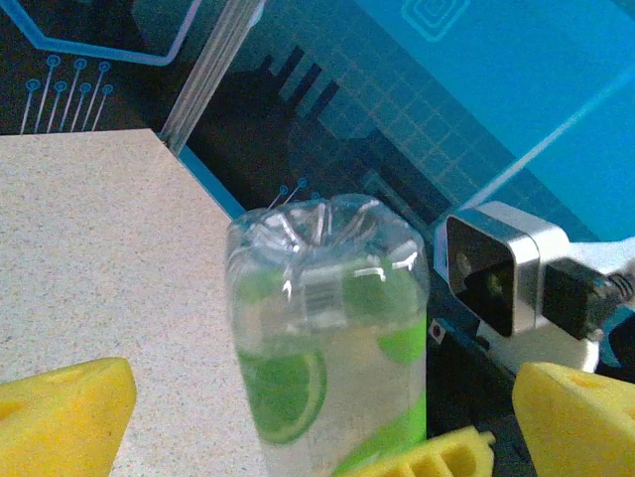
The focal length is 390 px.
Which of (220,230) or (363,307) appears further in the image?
(220,230)

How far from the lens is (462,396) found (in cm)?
15.9

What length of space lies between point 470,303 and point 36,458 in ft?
0.509

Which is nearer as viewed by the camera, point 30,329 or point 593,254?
point 593,254

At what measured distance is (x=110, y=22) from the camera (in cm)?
52.4

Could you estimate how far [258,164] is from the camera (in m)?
0.742

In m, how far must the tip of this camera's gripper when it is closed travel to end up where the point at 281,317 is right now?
0.018

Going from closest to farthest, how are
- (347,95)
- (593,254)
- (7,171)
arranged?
1. (593,254)
2. (7,171)
3. (347,95)

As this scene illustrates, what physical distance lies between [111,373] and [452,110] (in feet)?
1.893

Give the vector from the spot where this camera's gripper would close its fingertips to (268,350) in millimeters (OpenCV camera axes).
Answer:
(-14, -5, 7)

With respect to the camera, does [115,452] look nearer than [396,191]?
Yes

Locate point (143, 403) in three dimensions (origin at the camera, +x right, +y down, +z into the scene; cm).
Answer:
(-19.2, 18.3, 42.3)

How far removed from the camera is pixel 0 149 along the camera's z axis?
0.518 meters

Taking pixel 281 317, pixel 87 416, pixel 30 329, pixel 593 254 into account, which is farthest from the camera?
pixel 30 329

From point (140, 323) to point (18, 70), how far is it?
35.7 centimetres

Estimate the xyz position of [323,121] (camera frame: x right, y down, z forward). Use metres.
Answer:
(0.011, -0.197, 0.657)

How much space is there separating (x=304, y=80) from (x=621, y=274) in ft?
1.990

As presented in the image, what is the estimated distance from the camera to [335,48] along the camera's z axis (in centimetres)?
61.3

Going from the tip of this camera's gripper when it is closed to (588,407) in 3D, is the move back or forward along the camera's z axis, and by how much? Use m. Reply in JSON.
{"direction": "back", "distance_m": 0.025}

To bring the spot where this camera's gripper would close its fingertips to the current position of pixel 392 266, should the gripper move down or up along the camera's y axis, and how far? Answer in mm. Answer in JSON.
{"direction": "up", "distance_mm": 27}

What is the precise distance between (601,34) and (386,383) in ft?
1.828

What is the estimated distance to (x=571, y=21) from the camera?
47.2 cm

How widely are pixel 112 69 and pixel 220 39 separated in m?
0.191

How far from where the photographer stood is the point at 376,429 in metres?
0.118

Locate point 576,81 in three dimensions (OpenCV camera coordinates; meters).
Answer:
(0.330, -0.198, 0.486)

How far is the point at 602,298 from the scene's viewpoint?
121 mm

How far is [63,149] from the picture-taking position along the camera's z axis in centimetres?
58.4
